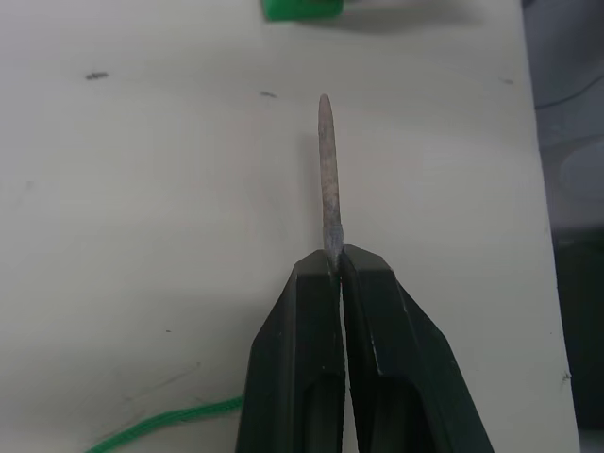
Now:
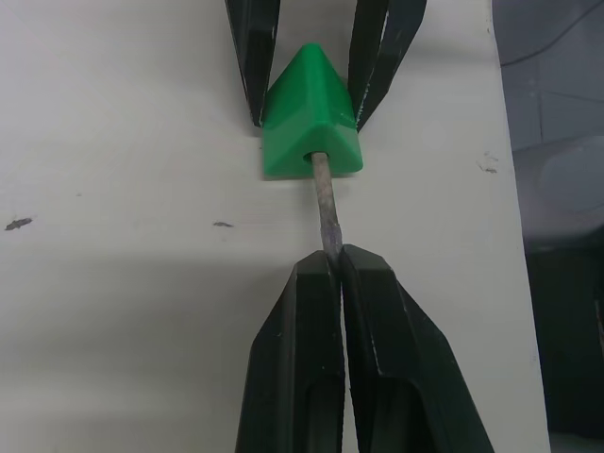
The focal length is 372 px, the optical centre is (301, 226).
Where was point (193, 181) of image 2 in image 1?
[254, 60]
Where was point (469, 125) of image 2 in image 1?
[500, 48]
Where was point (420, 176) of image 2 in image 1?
[453, 79]
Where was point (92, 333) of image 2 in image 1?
[154, 161]
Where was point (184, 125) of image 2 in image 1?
[249, 19]
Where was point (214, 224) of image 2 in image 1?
[269, 92]
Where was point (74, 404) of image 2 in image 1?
[131, 212]
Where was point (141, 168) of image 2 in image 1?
[210, 46]
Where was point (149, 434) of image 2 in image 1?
[194, 244]
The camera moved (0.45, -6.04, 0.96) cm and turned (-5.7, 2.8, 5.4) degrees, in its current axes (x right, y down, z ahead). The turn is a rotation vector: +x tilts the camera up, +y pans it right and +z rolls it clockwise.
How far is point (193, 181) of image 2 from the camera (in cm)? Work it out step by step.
Match in image 1: (254, 60)
Lens distortion: small
Corrected for the turn = (254, 60) rotated by (5.7, -2.8, -5.4) degrees = (214, 18)
Disparity in y = 18 - 181 = -163 px
Pixels from centre = 18 - 226 = -208 px
Depth = (focal length * move down - pixels from centre * move ahead) / disparity = (372 * (-6.04) - (-208) * 0.96) / (-163) = (-2246.88 - (-199.68)) / (-163) = -2047.2 / (-163) = 12.6 cm
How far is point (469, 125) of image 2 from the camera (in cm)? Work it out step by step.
Match in image 1: (500, 48)
Lens distortion: small
Corrected for the turn = (500, 48) rotated by (5.7, -2.8, -5.4) degrees = (468, -13)
Disparity in y = -13 - 125 = -138 px
Pixels from centre = -13 - 226 = -239 px
Depth = (focal length * move down - pixels from centre * move ahead) / disparity = (372 * (-6.04) - (-239) * 0.96) / (-138) = (-2246.88 - (-229.44)) / (-138) = -2017.44 / (-138) = 14.6 cm
